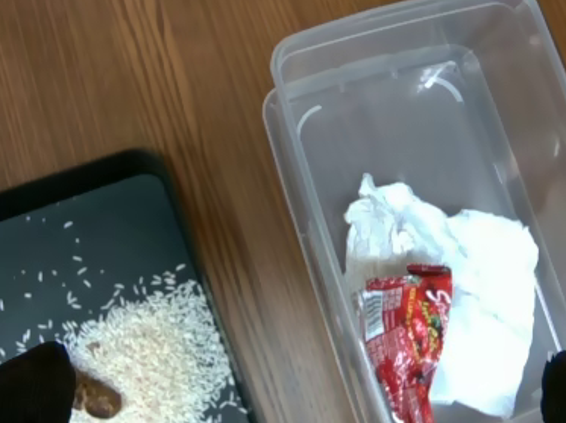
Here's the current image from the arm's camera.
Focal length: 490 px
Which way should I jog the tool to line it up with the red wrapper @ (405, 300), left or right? Hmm, right.
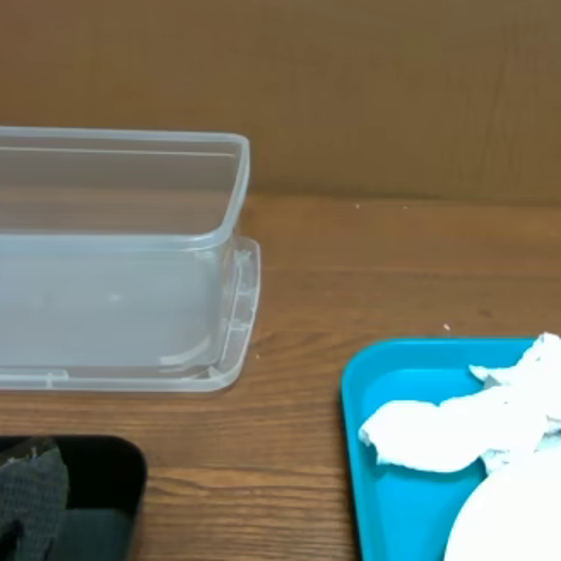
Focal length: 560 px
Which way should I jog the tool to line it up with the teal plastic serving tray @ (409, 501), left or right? Hmm, right.
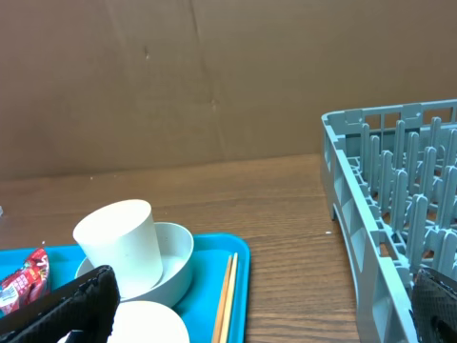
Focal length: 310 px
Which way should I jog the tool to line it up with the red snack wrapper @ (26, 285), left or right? Hmm, left.
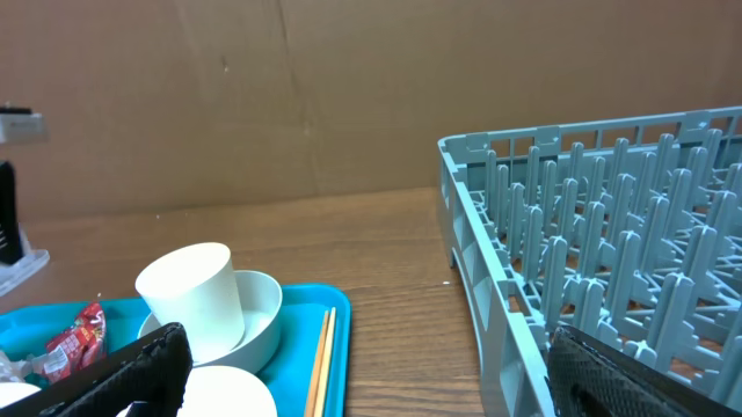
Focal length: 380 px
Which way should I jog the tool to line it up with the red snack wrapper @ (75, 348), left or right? Hmm, left.
